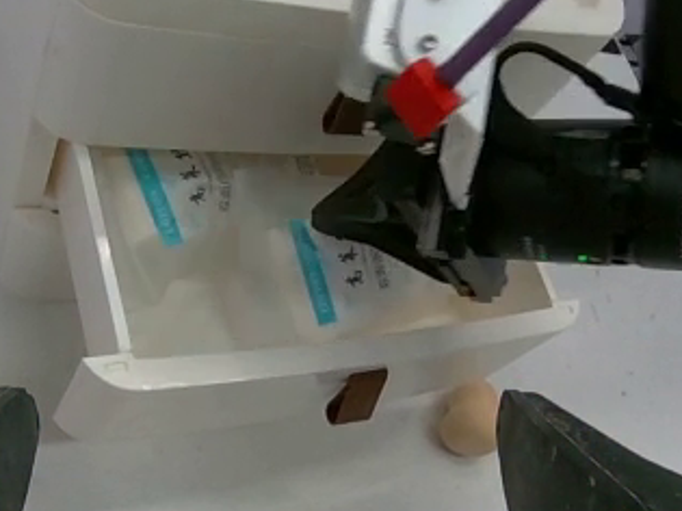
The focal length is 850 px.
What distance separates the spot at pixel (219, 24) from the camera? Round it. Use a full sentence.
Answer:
The spot at pixel (219, 24) lies at roughly 33 cm from the camera.
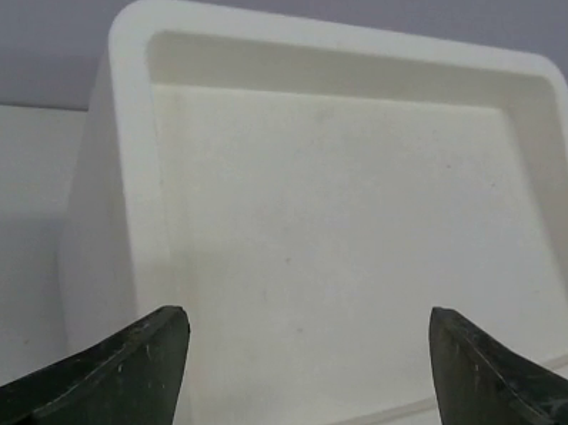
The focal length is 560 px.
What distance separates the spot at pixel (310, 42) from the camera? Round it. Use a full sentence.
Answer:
The spot at pixel (310, 42) lies at roughly 26 cm from the camera.
